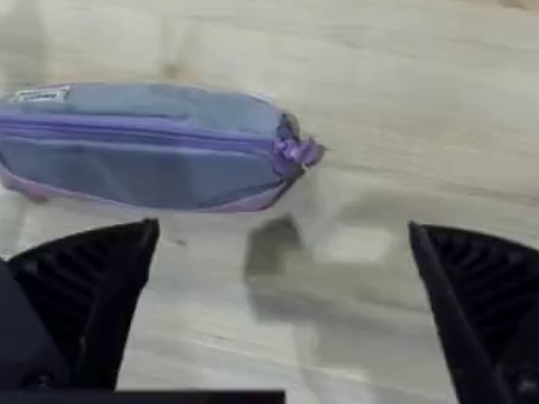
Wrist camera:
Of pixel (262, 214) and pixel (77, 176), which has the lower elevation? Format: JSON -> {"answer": "pixel (262, 214)"}
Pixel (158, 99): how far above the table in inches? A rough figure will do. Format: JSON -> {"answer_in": 2}
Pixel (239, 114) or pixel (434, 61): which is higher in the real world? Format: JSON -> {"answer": "pixel (239, 114)"}
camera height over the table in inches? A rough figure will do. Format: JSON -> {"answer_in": 16}
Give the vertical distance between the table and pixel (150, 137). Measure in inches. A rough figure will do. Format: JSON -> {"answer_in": 3}
